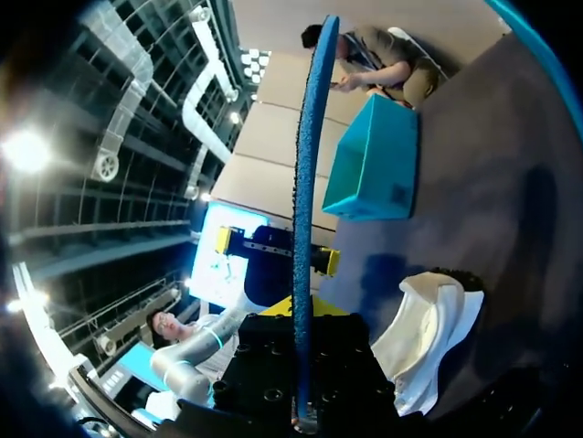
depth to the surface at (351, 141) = 67.5 cm
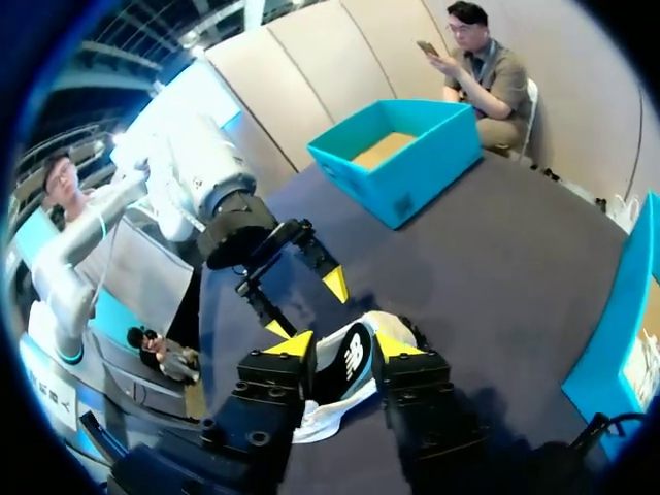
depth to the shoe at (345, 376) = 23.2 cm
